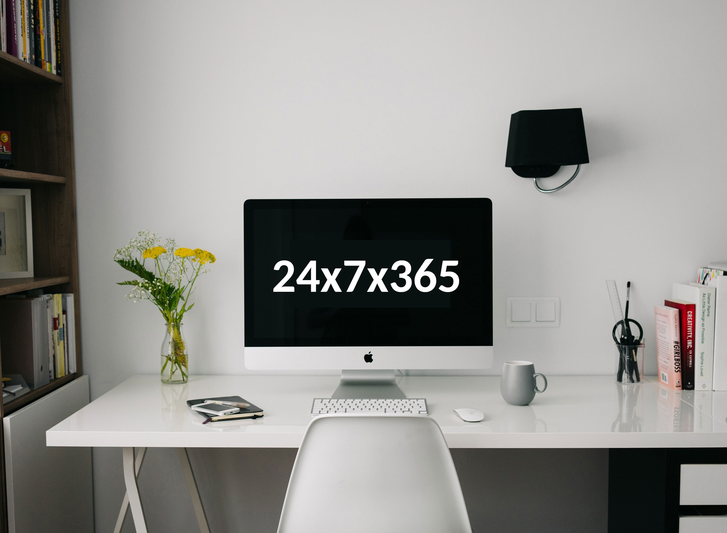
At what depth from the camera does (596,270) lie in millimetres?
1802

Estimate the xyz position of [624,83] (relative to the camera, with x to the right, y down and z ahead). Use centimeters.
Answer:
(86, -61, 177)

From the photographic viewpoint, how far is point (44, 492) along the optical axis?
152cm

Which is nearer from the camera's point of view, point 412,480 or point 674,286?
point 412,480

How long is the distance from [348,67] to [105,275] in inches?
42.5

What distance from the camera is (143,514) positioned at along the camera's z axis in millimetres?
1430

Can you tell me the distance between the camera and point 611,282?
69.8 inches

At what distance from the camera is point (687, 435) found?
4.08 feet

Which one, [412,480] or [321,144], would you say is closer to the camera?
[412,480]

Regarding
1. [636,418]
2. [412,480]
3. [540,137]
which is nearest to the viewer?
[412,480]

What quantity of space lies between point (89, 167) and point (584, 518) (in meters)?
2.06

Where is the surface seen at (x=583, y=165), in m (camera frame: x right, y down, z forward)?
(0.73, -0.34, 1.78)

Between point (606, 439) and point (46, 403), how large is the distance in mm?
1507

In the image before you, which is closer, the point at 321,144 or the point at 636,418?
the point at 636,418

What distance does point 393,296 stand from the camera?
62.2 inches

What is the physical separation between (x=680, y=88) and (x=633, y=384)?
0.98 meters

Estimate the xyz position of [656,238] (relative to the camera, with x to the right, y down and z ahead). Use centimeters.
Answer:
(98, -9, 179)

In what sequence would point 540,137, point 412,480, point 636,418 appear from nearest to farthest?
point 412,480, point 636,418, point 540,137

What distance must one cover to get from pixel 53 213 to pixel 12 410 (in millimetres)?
663

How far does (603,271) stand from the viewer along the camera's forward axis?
5.91ft

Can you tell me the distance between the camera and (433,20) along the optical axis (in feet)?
5.76

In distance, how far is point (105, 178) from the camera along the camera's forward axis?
1809mm

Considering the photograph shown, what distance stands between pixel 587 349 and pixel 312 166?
1.11 metres
